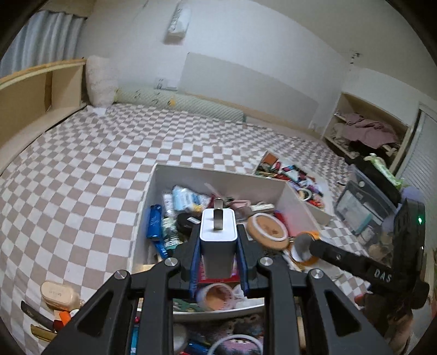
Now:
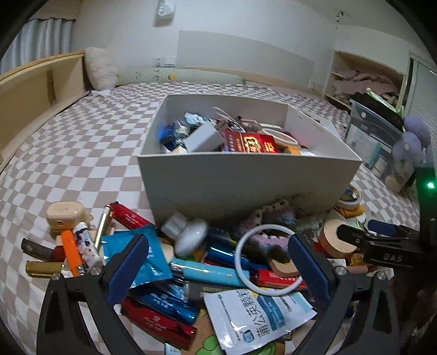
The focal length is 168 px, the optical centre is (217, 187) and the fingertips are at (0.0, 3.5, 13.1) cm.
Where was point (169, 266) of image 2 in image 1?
out of view
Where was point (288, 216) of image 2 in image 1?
[256, 328]
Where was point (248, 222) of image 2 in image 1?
[221, 331]
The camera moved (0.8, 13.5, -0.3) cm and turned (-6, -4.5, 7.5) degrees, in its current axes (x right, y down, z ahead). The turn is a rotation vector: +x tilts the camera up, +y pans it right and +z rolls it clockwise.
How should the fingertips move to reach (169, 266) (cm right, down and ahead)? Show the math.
In image 1: out of view, so can't triangulate
Estimated depth ≈ 14.5 cm
Right of the camera ≈ -4.6 cm
Down from the camera ≈ 7.6 cm
From the fingertips = (right, down, depth) - fingertips = (-4.6, 7.6, 14.5) - (0.0, 3.5, 13.1) = (-4.6, 4.1, 1.4) cm
Would closing now pinch that exact spot? no
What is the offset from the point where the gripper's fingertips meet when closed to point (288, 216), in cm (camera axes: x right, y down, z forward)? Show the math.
In image 1: (256, 328)
Lens distortion: too large to triangulate
Estimated depth ≈ 18.7 cm
Right of the camera ≈ 8.6 cm
Down from the camera ≈ 3.6 cm
From the fingertips = (right, down, depth) - fingertips = (8.6, 3.6, 18.7) - (0.0, 3.5, 13.1) = (8.6, 0.1, 5.6) cm
Would closing now pinch that exact spot? no
